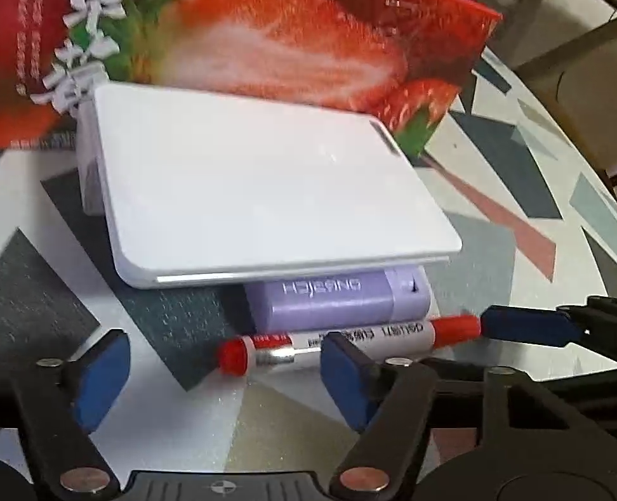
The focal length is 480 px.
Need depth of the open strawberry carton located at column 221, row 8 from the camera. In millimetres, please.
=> Depth: 196 mm.
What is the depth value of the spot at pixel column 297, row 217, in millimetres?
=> Its depth is about 199 mm.
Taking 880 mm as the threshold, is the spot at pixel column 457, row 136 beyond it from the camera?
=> no
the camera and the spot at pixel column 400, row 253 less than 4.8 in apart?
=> no
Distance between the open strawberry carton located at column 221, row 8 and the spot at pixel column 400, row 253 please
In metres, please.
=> Estimated: 0.141 m.
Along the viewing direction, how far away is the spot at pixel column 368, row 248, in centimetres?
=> The camera is 20.9 cm from the spot at pixel column 368, row 248.
